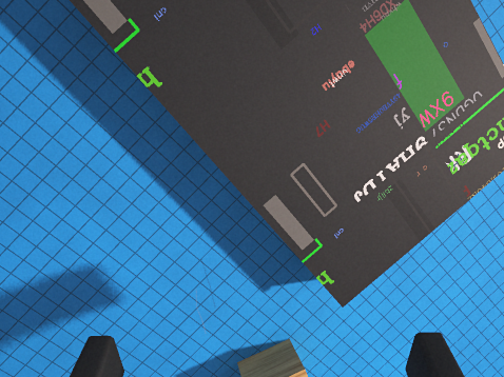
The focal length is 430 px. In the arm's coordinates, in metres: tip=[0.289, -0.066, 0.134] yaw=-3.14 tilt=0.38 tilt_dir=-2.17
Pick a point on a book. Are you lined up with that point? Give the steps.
Book: pixel (318, 90)
Where the gripper would land: (228, 265)
Offset right in the image ≈ 0.035 m
Offset up in the image ≈ 0.083 m
Image right, in the arm's axes = (cos(yaw), sin(yaw)) = (cos(-3.14), sin(-3.14)) = (-1.000, -0.002)
Image up, in the arm's axes = (-sin(yaw), cos(yaw)) = (0.002, -1.000)
Move = offset right × image right + offset up × image up = 0.035 × (-1.000, -0.002) + 0.083 × (0.002, -1.000) = (-0.035, -0.083) m
Target = tip + move = (0.289, -0.066) + (-0.035, -0.083) = (0.254, -0.149) m
Distance to move = √((-0.035)² + (-0.083)²) = 0.090 m
Lined up (within 0.02 m)? 0.090 ≥ 0.02, so no
